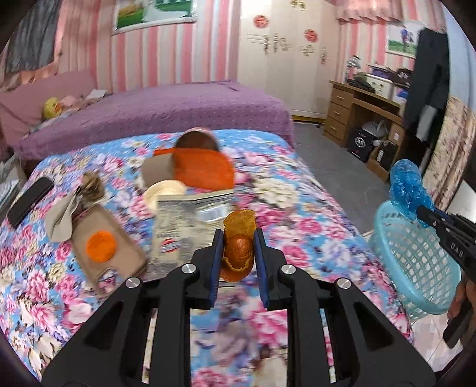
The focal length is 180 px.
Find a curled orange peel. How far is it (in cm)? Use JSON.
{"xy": [240, 253], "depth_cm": 10.6}
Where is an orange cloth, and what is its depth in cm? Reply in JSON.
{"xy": [205, 169], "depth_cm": 27.3}
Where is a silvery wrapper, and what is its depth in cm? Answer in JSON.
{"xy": [184, 229], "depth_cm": 18.5}
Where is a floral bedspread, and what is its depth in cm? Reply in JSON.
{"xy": [297, 214], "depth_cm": 24.2}
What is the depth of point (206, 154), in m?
0.265
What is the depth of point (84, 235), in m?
0.180
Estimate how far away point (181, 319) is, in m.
0.047
